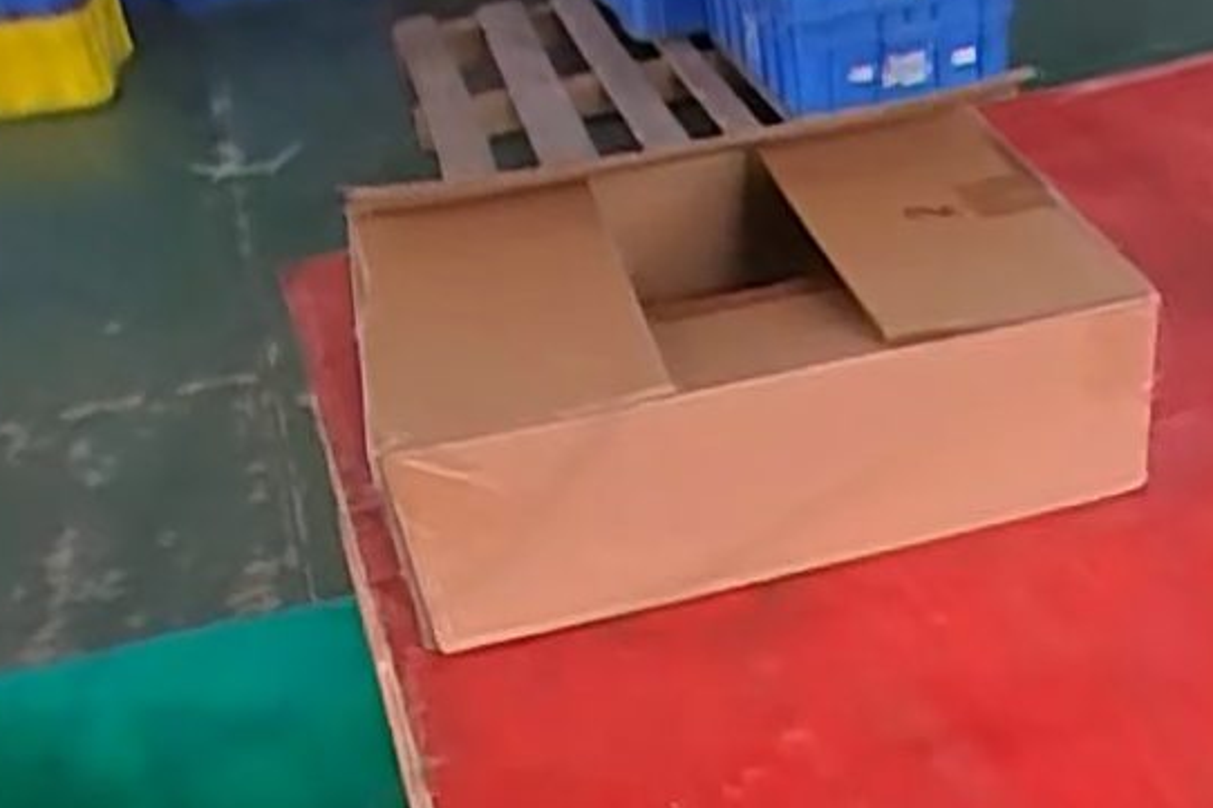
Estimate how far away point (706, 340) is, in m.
0.717
